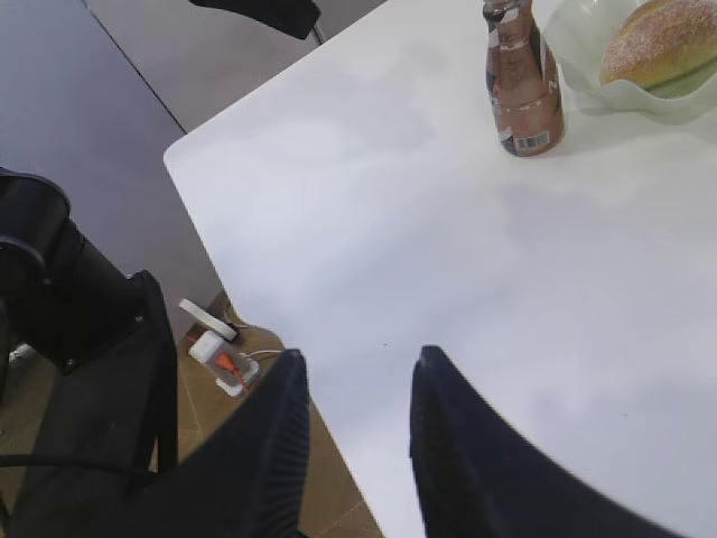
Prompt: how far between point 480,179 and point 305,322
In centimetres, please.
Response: 20.8 centimetres

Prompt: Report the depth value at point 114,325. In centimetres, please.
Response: 52.1 centimetres

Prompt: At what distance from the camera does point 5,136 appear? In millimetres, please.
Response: 1144 millimetres

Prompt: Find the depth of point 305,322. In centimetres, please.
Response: 48.4 centimetres

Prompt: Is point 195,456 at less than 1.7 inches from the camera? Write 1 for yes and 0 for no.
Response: 0

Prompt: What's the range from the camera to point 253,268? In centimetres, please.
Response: 56.2 centimetres

